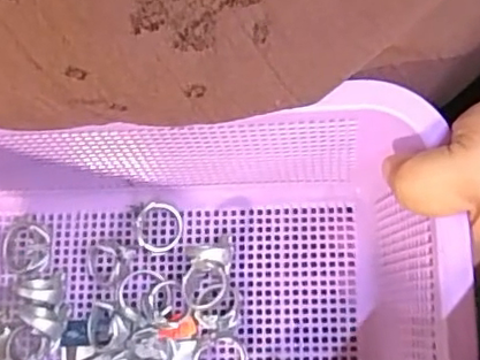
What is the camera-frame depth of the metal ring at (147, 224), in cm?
33.8
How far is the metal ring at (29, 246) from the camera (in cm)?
33.9
